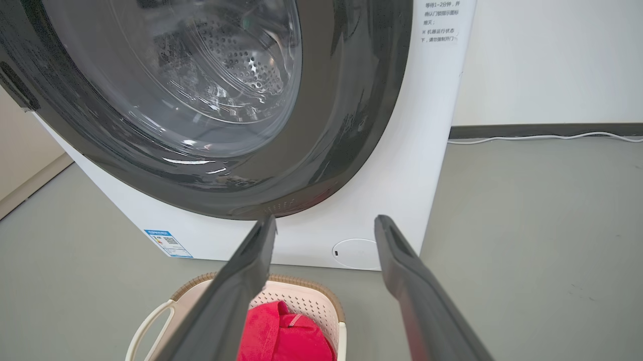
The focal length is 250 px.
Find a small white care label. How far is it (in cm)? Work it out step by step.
Location: (440, 19)
Edges: (420, 22), (459, 22)
Size in pixels = 459 - 420 = 39 px
Actual size ≈ 3.3 cm
Distance = focal length × actual size / size in pixels = 250 × 3.3 / 39 = 21.2 cm
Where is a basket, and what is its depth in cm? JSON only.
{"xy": [309, 299], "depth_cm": 40.4}
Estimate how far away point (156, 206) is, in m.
0.467
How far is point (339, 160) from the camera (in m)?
0.276
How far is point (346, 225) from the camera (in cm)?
41.8
